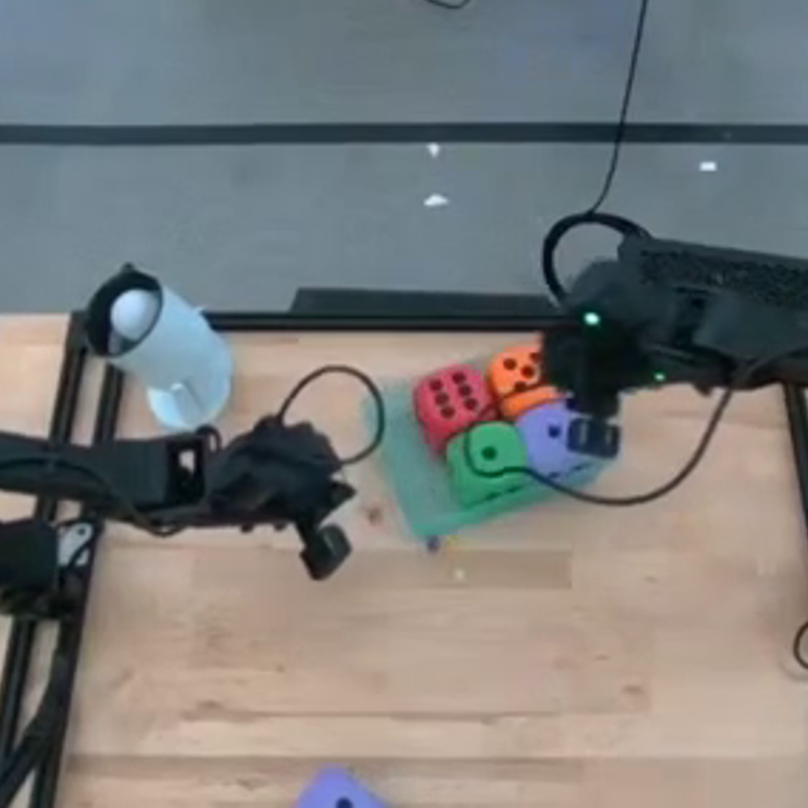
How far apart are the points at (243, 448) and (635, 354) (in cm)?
36.1
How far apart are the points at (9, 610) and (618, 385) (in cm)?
66.5
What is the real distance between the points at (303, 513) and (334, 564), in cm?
6.5
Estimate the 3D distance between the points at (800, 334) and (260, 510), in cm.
50.8
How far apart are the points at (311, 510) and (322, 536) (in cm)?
4.0
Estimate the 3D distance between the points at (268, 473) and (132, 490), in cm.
11.6
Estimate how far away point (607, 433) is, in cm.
90.3
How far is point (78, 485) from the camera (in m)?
0.76
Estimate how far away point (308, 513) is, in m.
0.93
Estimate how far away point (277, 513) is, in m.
0.89
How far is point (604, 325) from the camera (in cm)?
79.0
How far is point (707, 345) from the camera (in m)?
0.73
